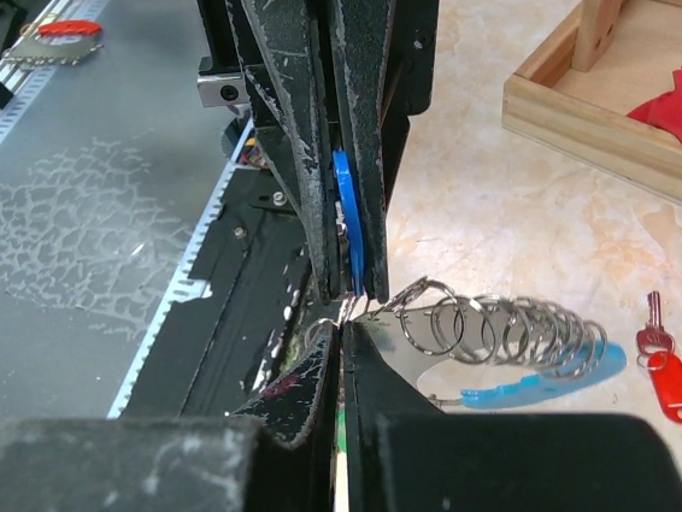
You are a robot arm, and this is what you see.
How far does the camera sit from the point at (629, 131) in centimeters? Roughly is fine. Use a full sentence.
The point at (629, 131) has a depth from the camera of 36 centimetres.

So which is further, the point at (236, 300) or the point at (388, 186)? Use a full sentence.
Seen from the camera, of the point at (236, 300) and the point at (388, 186) the further one is the point at (236, 300).

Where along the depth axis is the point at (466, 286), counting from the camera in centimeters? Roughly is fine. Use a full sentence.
The point at (466, 286) appears at a camera distance of 38 centimetres.

